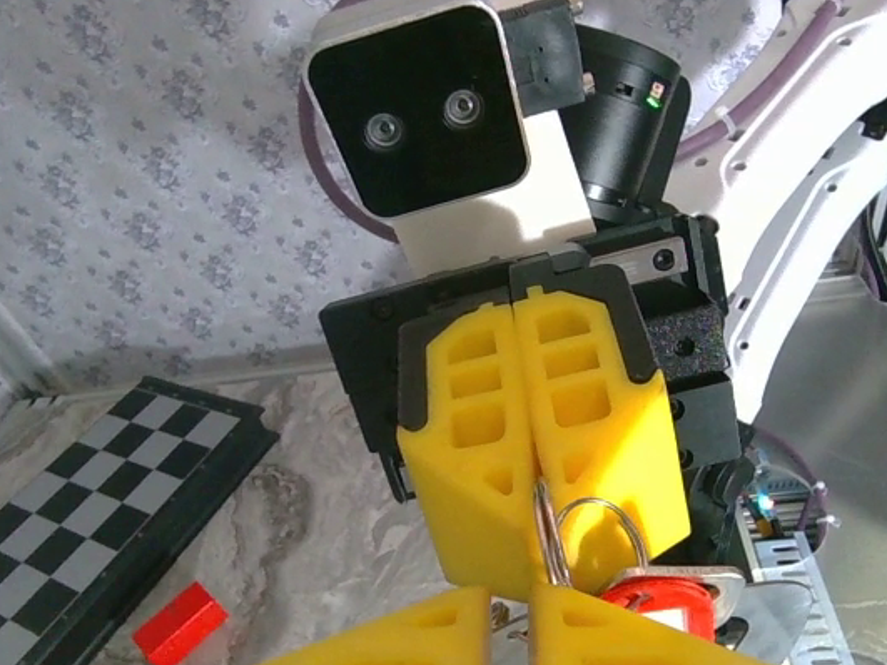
the keys at pixel column 655, row 597 depth from viewpoint (cm) = 10.7
the red block at pixel column 181, row 624_width (cm) = 3.9
distance camera to the red block at pixel column 181, row 624 (cm) = 50.3
Euclidean distance the chessboard at pixel column 72, row 527 to the keys at pixel column 655, row 597 (cm) = 62.9
